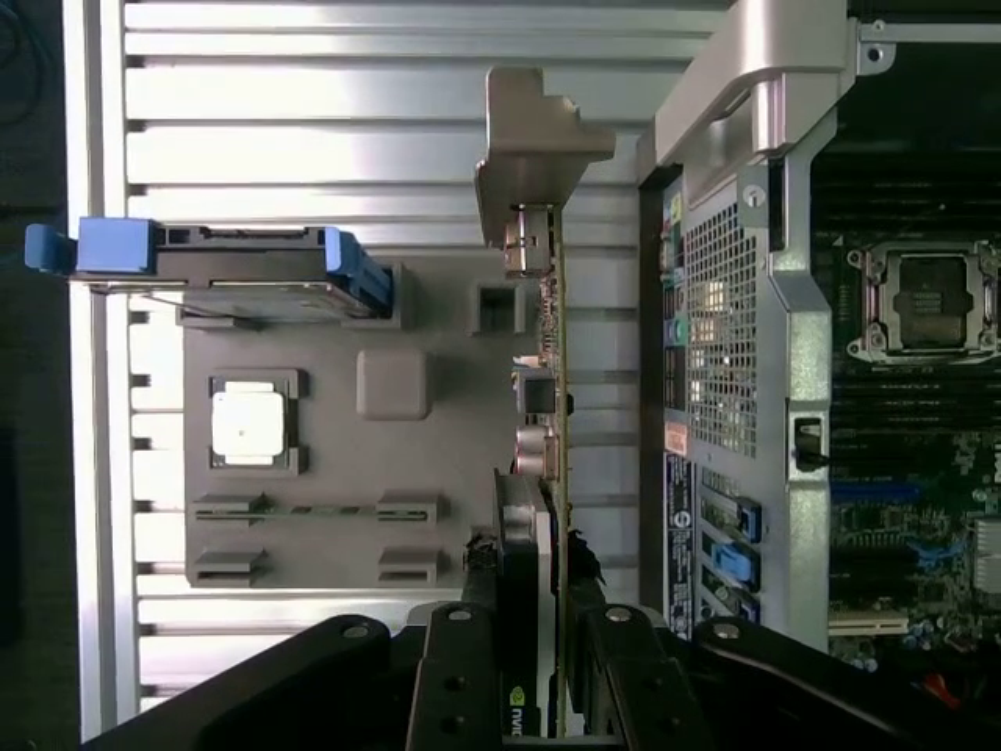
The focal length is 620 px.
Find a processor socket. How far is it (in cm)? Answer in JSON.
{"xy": [929, 293], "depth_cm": 37.7}
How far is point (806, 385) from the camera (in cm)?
22.7
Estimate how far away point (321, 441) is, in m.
0.39
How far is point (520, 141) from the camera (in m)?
0.12
